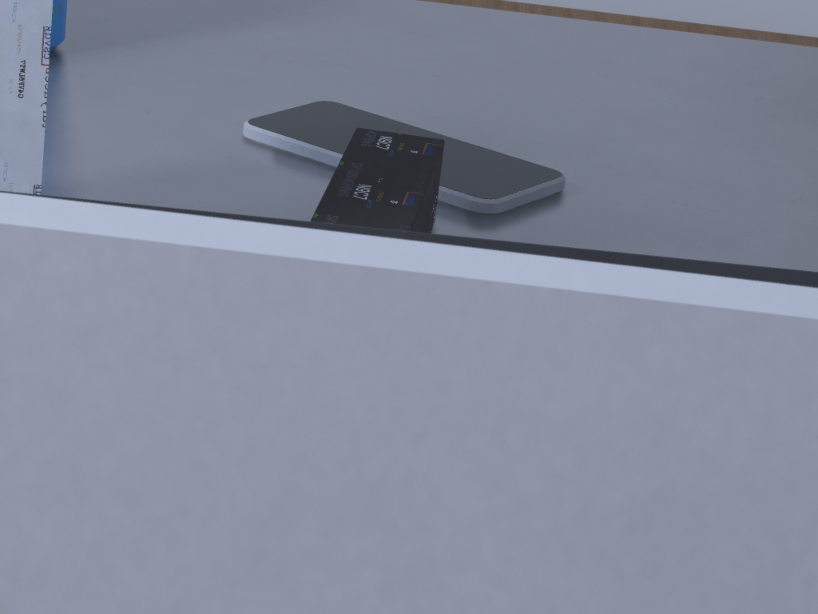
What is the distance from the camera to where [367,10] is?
1.54 metres

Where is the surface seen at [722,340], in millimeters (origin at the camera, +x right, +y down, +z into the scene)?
(66, 7, 519)

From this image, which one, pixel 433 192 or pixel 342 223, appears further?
pixel 433 192

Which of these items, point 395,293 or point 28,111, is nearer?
point 395,293

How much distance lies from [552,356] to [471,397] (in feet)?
0.06

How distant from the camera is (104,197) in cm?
114.0

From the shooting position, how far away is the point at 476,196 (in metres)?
1.18

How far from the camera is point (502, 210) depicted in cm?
118.1

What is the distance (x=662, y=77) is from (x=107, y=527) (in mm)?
965

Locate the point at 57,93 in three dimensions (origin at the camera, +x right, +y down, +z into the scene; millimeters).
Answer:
(-185, -112, 1289)

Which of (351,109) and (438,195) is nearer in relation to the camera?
(438,195)

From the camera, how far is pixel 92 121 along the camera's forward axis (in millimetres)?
1250

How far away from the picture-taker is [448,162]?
122.4cm

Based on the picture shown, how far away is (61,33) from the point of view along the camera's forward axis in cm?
135.9

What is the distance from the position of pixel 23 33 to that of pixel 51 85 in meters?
0.40

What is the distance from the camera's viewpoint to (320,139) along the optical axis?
1.24 metres

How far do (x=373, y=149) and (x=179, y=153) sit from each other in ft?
0.46
